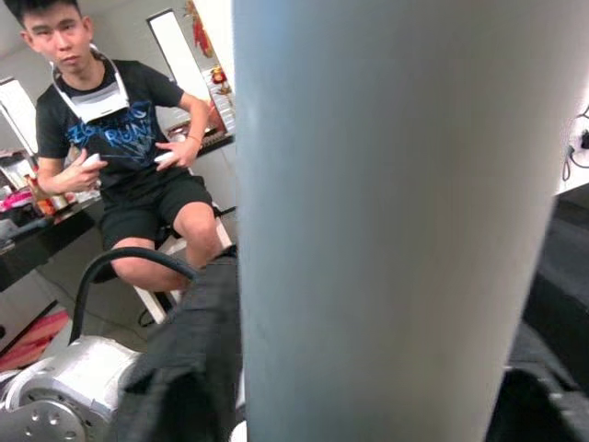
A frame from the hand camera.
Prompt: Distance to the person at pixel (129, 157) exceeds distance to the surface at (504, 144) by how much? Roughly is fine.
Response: 1159 millimetres

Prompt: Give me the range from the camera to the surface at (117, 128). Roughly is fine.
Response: 1169 millimetres

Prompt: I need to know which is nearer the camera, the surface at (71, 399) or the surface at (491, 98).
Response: The surface at (491, 98)

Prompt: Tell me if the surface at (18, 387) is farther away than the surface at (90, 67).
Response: No

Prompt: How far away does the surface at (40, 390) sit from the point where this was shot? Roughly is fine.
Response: 212 millimetres

